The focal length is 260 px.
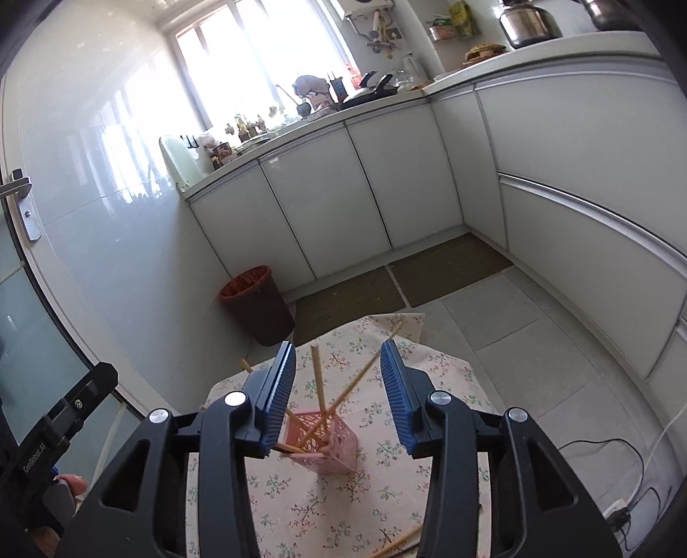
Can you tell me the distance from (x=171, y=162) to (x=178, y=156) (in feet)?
0.35

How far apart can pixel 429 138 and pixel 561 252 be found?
75.5 cm

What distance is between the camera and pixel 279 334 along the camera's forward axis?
1.14 metres

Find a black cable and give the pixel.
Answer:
(642, 465)

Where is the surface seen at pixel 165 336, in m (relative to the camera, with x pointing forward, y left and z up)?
(0.706, 0.561, -0.168)

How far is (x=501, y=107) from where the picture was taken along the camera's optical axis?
525 millimetres

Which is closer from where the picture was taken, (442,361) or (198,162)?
(442,361)

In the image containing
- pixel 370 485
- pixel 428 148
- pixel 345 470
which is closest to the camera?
pixel 370 485

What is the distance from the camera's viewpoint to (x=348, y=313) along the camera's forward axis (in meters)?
1.13

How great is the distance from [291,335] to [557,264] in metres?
1.07

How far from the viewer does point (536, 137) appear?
45.8cm

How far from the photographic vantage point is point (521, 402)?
506mm

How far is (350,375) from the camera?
504mm

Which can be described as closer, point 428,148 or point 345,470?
point 345,470

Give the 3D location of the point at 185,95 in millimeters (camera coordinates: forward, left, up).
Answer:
(1233, 1056, 1292)

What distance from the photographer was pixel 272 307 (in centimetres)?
109.0

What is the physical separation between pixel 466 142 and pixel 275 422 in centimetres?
108.1

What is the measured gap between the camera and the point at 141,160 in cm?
77.0
